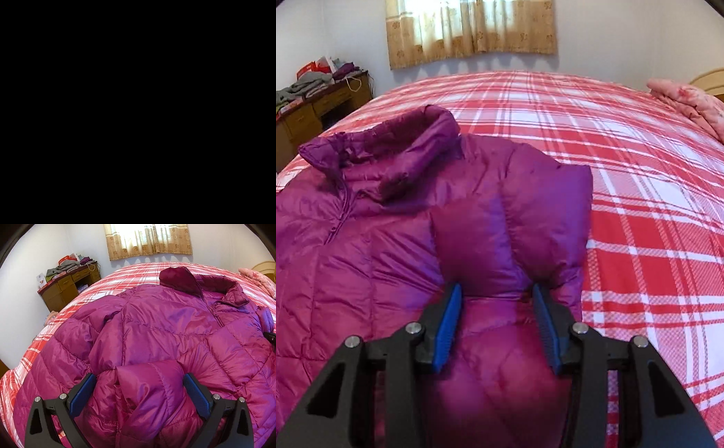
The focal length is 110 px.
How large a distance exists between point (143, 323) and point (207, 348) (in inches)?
3.26

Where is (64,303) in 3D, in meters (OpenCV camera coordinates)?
(-1.075, -0.561, 1.187)

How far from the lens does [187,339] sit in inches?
4.76

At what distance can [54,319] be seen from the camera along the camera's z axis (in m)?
0.298

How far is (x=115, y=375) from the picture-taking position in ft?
0.305

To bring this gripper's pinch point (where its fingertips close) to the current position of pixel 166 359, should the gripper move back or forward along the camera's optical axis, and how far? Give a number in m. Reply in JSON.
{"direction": "back", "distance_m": 0.022}

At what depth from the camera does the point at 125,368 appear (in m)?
0.090

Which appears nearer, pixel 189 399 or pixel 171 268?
pixel 189 399

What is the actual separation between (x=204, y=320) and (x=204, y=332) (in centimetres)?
2.4

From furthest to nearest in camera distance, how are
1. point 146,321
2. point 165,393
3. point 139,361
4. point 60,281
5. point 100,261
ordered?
1. point 100,261
2. point 60,281
3. point 146,321
4. point 139,361
5. point 165,393

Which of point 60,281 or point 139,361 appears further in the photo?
point 60,281

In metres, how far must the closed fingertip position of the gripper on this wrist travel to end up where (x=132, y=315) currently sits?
0.069

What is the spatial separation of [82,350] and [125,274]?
585 mm

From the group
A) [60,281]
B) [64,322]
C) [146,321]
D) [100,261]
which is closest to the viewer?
[146,321]

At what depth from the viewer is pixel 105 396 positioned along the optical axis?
0.274 ft

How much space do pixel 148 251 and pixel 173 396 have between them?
2.052 metres

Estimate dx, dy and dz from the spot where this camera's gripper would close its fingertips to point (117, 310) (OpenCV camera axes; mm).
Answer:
(-29, -78, 9)

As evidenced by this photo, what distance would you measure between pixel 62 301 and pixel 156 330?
5.437ft

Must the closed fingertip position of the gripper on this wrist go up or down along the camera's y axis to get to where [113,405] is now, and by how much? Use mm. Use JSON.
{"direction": "down", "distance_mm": 22}

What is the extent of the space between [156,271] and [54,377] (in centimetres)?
64.0

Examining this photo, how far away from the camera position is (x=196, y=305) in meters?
0.163

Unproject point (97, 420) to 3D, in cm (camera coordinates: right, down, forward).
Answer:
(-3.9, 7.4, 7.4)

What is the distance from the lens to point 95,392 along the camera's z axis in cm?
9.1

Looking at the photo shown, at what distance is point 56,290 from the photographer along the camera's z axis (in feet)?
3.403

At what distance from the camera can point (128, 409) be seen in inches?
3.00

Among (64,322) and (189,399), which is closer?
(189,399)

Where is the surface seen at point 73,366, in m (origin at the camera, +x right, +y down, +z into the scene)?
(-0.081, 0.030, 0.113)
